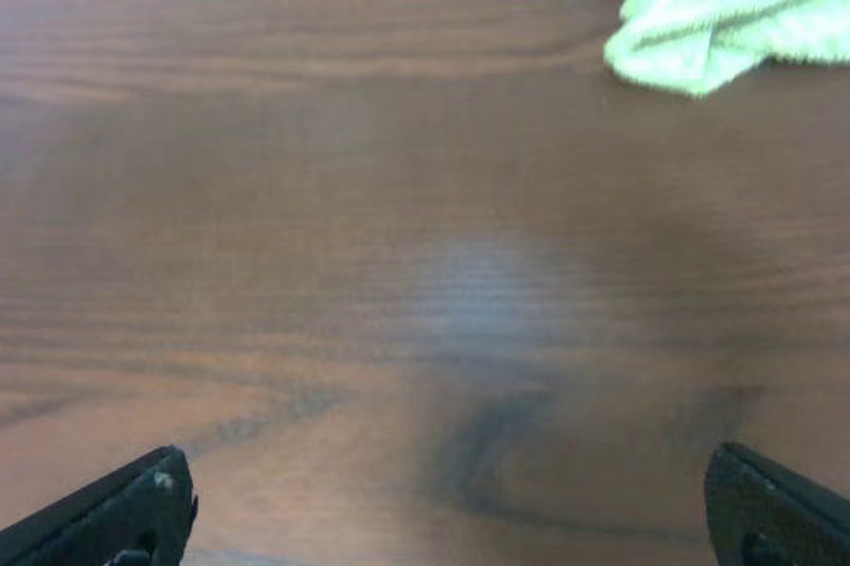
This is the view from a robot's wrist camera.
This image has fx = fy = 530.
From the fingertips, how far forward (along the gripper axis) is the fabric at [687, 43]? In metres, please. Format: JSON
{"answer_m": 0.214}
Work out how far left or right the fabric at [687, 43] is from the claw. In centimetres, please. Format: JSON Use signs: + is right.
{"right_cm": 11.9}
